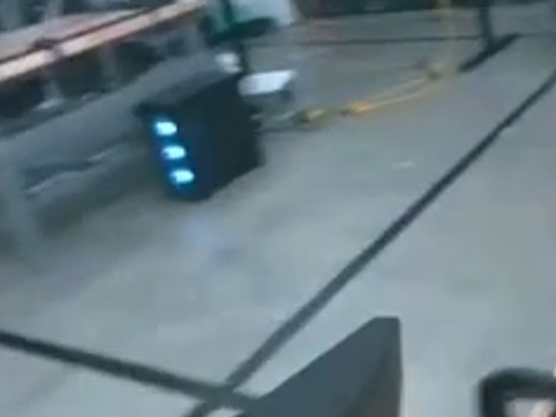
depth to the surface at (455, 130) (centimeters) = 369
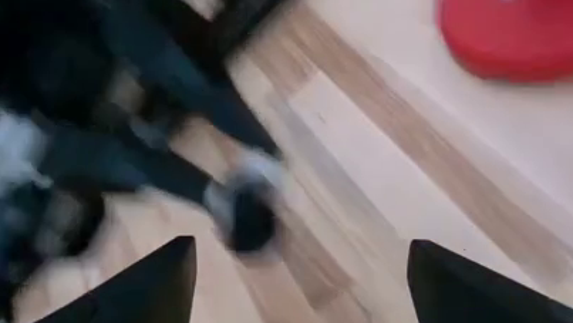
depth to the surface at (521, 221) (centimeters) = 30
